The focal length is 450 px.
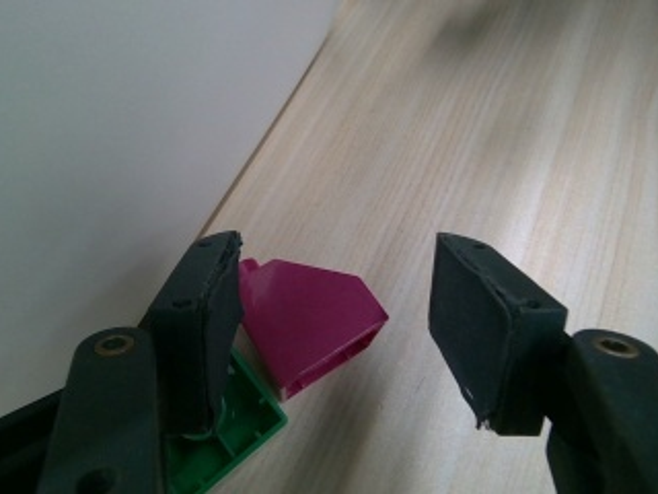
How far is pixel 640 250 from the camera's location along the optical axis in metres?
0.160

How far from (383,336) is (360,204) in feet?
0.156

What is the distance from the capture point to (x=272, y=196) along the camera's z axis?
0.521 feet

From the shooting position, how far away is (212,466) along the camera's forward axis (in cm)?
10.4

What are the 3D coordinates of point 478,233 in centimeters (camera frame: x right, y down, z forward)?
(5.1, -0.5, 15.9)

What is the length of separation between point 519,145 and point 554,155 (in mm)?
13

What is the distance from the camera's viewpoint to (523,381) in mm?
75

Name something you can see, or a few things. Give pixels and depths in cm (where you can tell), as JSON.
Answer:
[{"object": "green block", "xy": [218, 437]}, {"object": "magenta block", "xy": [307, 320], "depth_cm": 10.9}]

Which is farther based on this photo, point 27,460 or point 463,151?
point 463,151

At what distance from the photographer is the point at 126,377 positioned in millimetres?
61

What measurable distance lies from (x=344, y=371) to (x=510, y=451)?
0.052 meters

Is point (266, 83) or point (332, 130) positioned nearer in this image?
point (266, 83)

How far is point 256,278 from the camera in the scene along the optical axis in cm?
11.2

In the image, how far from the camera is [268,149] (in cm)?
16.7

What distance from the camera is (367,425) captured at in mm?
129

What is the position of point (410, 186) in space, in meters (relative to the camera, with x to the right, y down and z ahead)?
(0.029, -0.022, 0.165)

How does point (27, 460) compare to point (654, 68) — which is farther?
point (654, 68)

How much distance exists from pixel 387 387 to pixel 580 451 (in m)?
0.072
